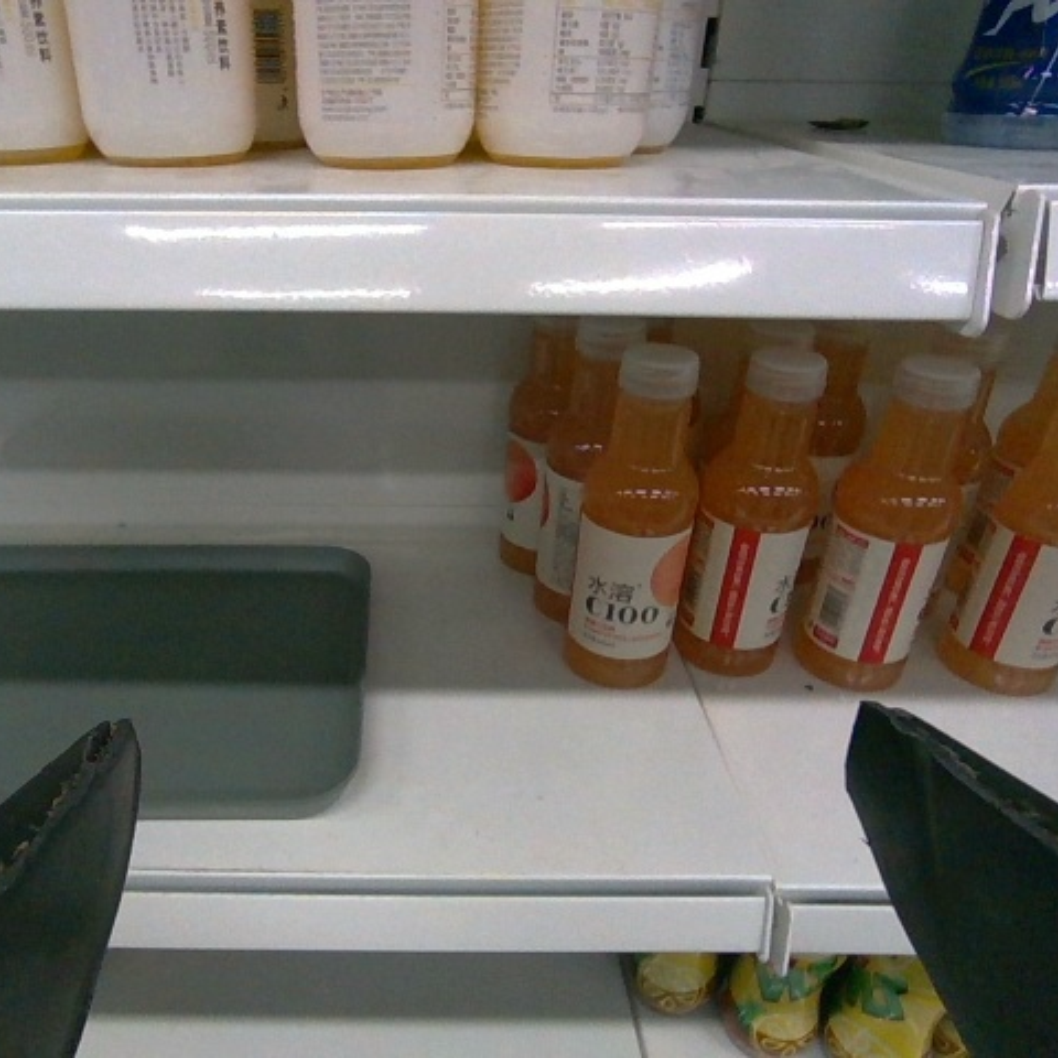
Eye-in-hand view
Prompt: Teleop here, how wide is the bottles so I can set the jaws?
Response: 0.063 m

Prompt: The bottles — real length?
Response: 0.196 m

